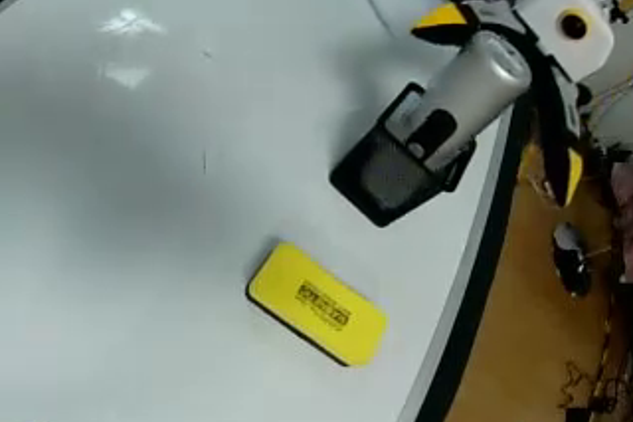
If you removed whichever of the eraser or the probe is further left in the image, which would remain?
The probe

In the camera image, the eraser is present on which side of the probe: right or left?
Left

